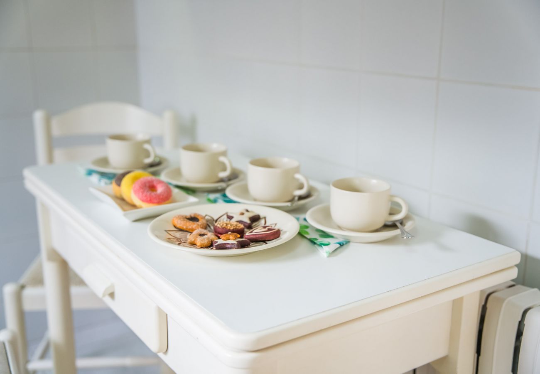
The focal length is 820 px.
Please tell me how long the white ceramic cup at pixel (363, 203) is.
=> about 0.12 m
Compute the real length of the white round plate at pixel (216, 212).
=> about 0.23 m
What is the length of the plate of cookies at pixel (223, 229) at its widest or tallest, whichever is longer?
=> about 0.22 m
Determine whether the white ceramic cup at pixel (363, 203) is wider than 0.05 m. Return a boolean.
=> true
